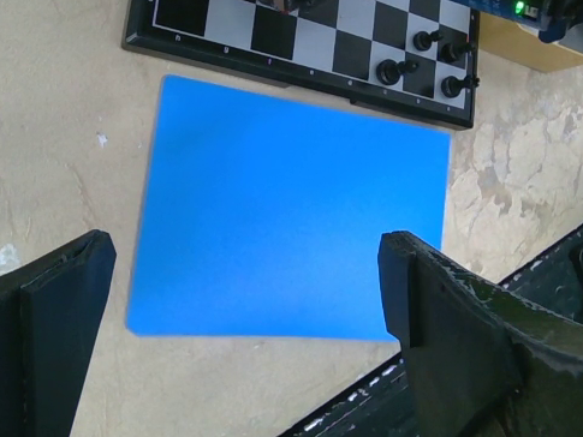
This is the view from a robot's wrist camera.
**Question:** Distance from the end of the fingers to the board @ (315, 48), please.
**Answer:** approximately 23.5 cm

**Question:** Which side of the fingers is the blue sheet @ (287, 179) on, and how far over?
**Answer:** right by 1.4 cm

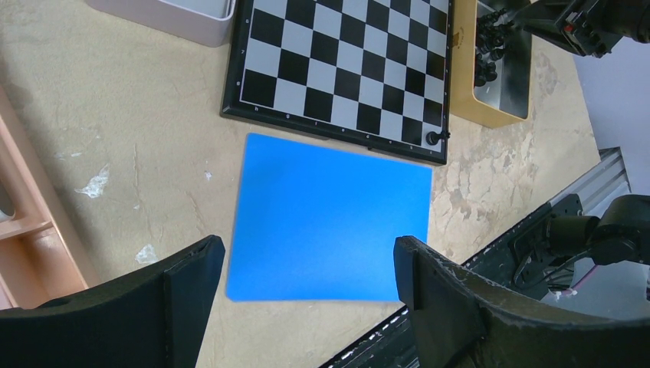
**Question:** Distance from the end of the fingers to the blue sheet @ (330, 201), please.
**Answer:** approximately 20.5 cm

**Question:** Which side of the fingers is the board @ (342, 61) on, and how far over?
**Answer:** right by 2.1 cm

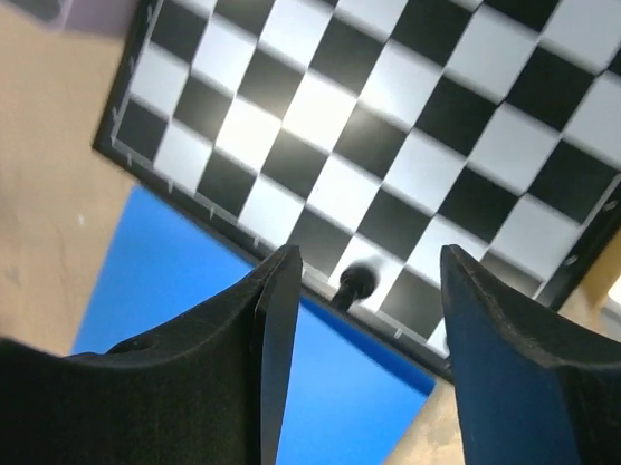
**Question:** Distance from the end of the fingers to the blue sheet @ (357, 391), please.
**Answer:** approximately 15.9 cm

